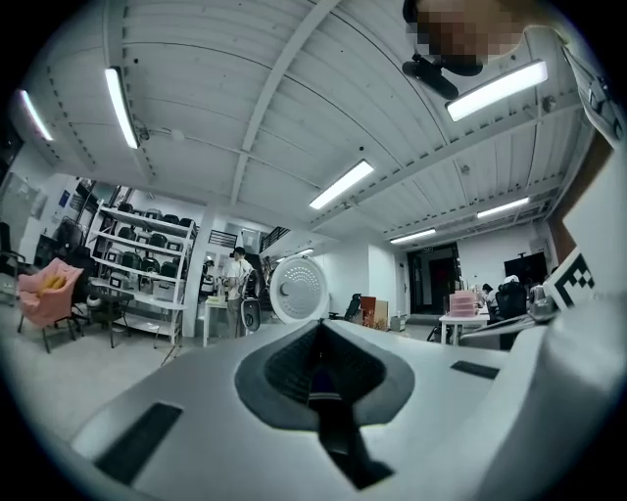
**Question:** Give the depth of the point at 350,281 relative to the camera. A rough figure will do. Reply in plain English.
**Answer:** In this image, the depth of the point at 350,281 is roughly 392 centimetres.

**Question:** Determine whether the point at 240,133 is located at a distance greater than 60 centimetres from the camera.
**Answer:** yes

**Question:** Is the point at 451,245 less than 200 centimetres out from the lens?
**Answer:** no

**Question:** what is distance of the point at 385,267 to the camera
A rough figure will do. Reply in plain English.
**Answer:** The range from the camera to the point at 385,267 is 399 centimetres.

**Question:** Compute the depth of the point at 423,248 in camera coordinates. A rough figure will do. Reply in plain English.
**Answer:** Relative to the camera, the point at 423,248 sits at a depth of 440 centimetres.

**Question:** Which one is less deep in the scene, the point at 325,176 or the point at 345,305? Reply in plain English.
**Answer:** From the camera's viewpoint, the closer of the point at 325,176 and the point at 345,305 is the point at 325,176.

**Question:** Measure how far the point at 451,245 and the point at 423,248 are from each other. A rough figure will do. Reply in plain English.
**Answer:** From the point at 451,245 to the point at 423,248 it is 93 centimetres.

